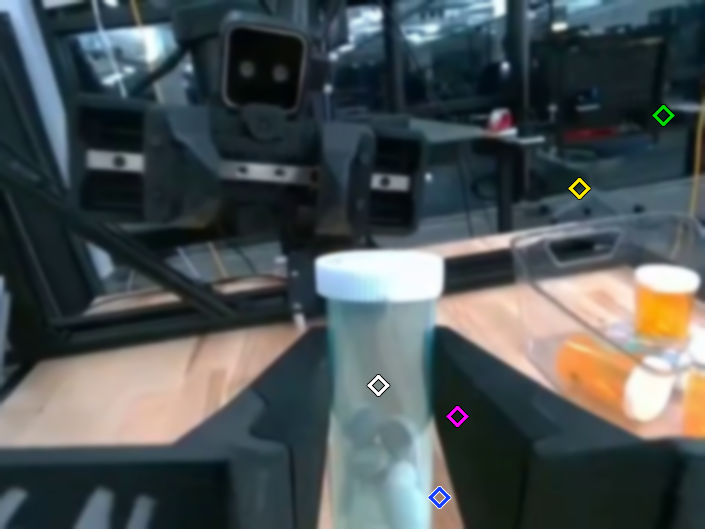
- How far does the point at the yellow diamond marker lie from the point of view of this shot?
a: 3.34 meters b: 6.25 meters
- a
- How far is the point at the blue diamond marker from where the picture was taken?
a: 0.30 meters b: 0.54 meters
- a
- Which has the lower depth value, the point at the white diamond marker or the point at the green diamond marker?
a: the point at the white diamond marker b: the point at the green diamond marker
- a
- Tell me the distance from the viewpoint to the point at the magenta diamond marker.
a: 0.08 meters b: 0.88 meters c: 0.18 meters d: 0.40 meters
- a
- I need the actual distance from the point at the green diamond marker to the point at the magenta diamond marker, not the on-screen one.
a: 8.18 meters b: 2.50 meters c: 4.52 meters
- b
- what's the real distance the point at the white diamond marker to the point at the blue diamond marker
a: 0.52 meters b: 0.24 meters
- b
